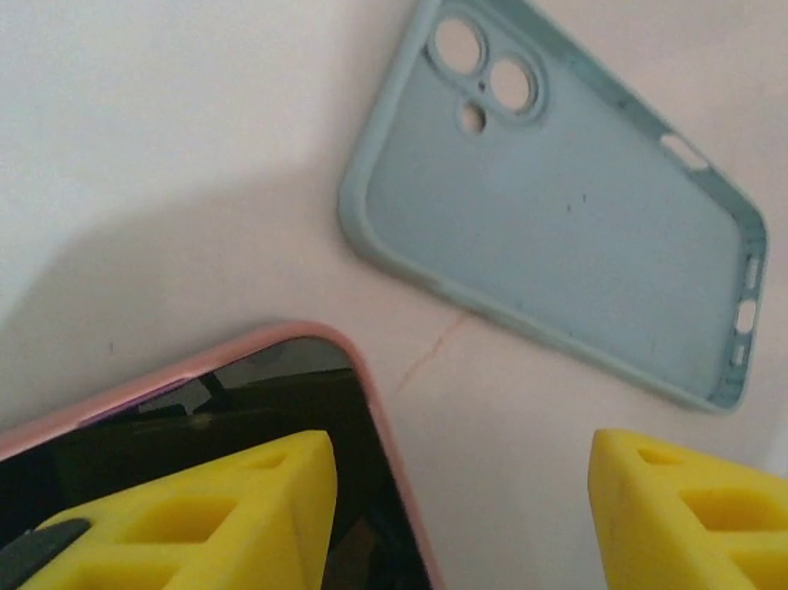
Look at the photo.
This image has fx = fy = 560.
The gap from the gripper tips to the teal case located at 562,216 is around 75 millimeters.
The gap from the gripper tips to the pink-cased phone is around 65 millimeters.
